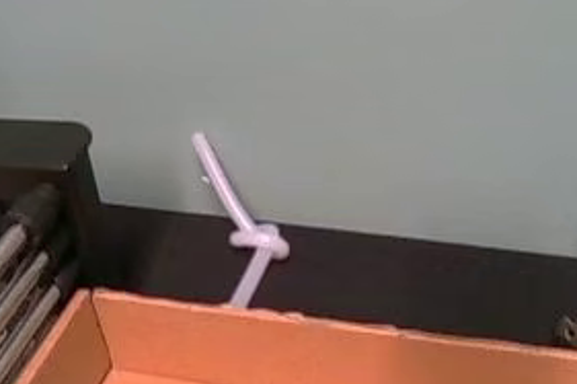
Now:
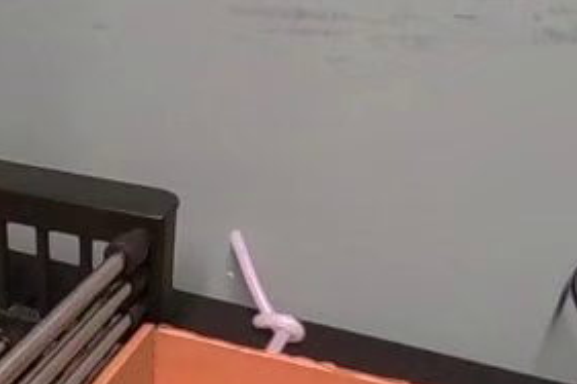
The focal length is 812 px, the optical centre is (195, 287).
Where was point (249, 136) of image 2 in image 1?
[185, 20]
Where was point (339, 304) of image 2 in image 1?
[332, 202]
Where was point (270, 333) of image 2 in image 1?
[249, 253]
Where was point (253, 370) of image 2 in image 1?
[212, 329]
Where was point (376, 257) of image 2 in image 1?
[365, 143]
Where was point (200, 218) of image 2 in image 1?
[150, 125]
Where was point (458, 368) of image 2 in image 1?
[480, 264]
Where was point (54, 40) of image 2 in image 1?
out of view
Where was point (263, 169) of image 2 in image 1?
[211, 57]
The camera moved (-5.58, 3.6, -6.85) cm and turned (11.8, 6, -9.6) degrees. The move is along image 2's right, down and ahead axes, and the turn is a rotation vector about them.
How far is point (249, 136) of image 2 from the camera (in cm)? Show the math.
In image 1: (185, 20)
Lens distortion: small
With the camera's turn undone = (185, 20) rotated by (-11.8, -6, 9.6) degrees = (131, 190)
Shift in x = 131 − 249 = -118 px
Pixels from centre = 131 − 195 = -64 px
Depth = (focal length × move right − pixels from centre × move ahead) ÷ shift = (812 × (-5.58) − (-64) × (-6.85)) ÷ (-118) = (-4530.96 − 438.4) ÷ (-118) = -4969.36 ÷ (-118) = 42.1 cm
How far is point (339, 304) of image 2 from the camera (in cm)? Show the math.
In image 1: (332, 202)
Lens distortion: small
With the camera's turn undone = (332, 202) rotated by (-11.8, -6, 9.6) degrees = (244, 386)
Shift in x = 244 − 339 = -95 px
Pixels from centre = 244 − 195 = 49 px
Depth = (focal length × move right − pixels from centre × move ahead) ÷ shift = (812 × (-5.58) − 49 × (-6.85)) ÷ (-95) = (-4530.96 − (-335.65)) ÷ (-95) = -4195.31 ÷ (-95) = 44.2 cm
